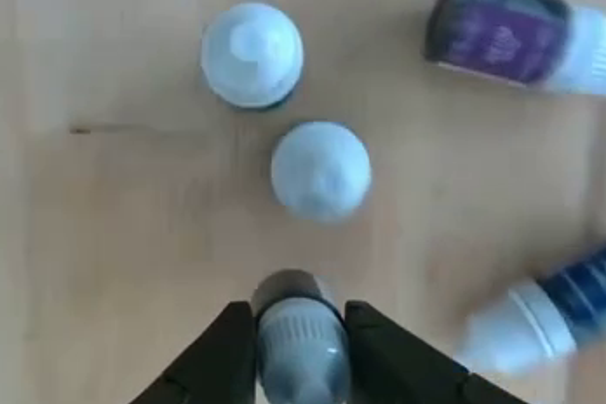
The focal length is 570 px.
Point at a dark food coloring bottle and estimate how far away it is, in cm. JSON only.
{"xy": [511, 33], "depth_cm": 10.9}
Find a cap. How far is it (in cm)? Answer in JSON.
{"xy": [251, 54], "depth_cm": 8.8}
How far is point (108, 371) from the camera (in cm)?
14.4
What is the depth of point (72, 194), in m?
0.136
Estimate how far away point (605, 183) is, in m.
0.131
